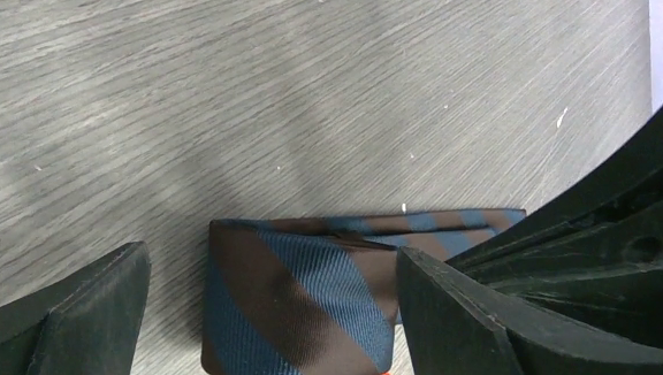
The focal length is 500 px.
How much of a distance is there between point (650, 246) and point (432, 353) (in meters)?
0.077

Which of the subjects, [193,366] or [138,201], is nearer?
[138,201]

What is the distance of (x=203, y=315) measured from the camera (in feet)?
0.564

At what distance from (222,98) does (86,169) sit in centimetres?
5.9

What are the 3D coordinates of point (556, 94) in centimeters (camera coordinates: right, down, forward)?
(18.5, -7.7, 43.4)

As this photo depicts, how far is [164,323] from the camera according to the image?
0.581ft

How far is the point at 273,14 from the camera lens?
0.673 feet

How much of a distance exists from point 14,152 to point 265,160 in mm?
96

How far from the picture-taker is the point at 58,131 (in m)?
0.146

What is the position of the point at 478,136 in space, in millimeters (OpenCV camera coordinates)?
(95, -34, 340)

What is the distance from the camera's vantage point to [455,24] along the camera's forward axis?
1.015 ft

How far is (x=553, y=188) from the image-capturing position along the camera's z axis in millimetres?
442

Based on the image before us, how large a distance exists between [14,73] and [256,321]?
0.346 ft

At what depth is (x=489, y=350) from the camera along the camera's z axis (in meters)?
0.087

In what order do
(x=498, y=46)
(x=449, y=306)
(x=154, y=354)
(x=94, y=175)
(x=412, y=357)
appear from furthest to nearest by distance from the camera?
(x=498, y=46), (x=154, y=354), (x=94, y=175), (x=412, y=357), (x=449, y=306)

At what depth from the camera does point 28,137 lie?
139 mm

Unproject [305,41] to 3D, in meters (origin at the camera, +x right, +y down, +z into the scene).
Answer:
(-0.012, -0.064, 0.220)

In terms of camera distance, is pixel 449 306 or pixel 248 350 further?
pixel 248 350

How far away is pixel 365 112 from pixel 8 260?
172 mm

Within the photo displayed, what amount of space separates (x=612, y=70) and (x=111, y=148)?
0.531m

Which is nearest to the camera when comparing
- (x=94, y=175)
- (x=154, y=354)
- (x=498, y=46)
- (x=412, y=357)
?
(x=412, y=357)

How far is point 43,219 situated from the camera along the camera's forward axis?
0.472ft
